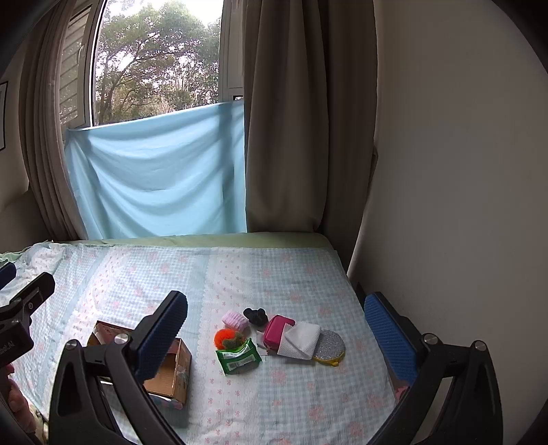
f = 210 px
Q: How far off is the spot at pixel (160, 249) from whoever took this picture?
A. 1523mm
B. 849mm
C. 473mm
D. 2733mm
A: B. 849mm
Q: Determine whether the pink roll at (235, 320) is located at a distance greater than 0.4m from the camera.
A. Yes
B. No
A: A. Yes
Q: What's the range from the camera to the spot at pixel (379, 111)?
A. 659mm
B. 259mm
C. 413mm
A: A. 659mm
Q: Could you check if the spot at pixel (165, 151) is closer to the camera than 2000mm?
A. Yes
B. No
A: A. Yes
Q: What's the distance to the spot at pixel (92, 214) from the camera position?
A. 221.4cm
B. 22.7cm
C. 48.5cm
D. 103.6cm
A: D. 103.6cm
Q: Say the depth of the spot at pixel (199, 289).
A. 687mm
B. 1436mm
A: A. 687mm
